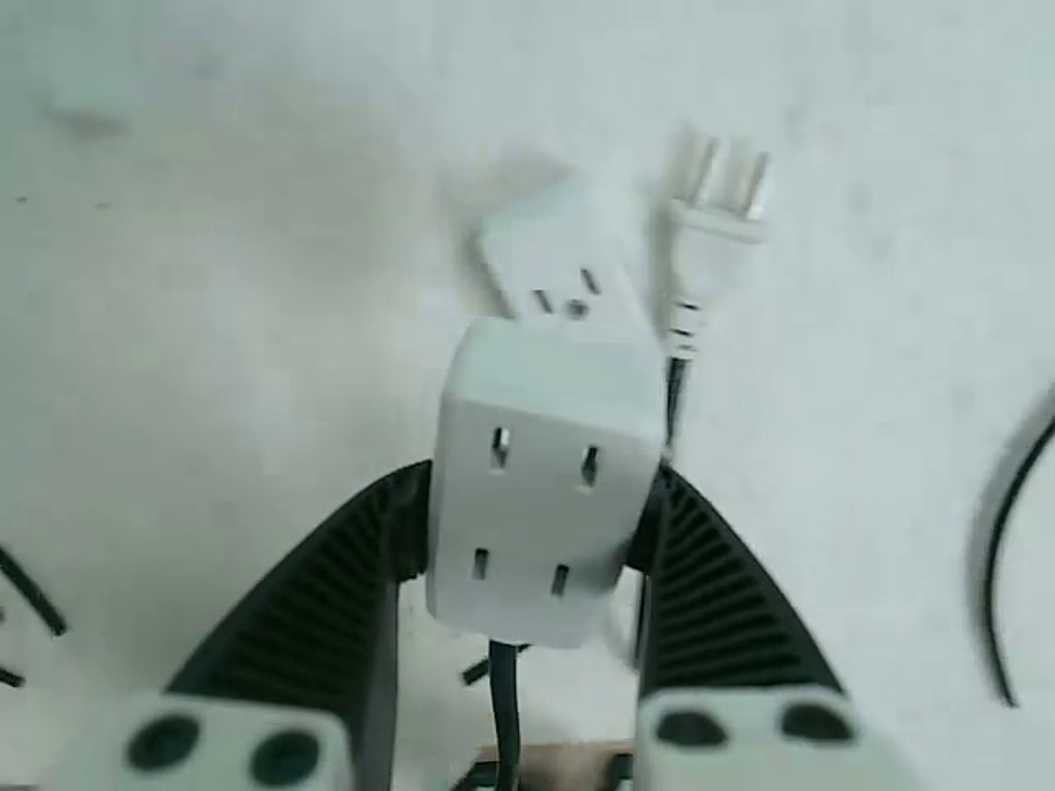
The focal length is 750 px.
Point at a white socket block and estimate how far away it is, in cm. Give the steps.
Pixel: (551, 419)
Opposite edges: (434, 469), (643, 504)
Size in the image = √((643 - 434)² + (504 - 469)²) = 212 px
Physical size ≈ 3.3 cm
Distance from the camera = focal length × physical size / size in the image = 750 × 3.3 / 212 = 11.7 cm
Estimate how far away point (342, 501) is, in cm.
23.2
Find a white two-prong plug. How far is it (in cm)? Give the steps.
Pixel: (716, 218)
Opposite edges: (672, 246), (751, 253)
Size in the image = √((751 - 672)² + (253 - 246)²) = 79 px
Physical size ≈ 2.0 cm
Distance from the camera = focal length × physical size / size in the image = 750 × 2.0 / 79 = 19.0 cm
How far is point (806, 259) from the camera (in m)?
0.19
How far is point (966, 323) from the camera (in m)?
0.20
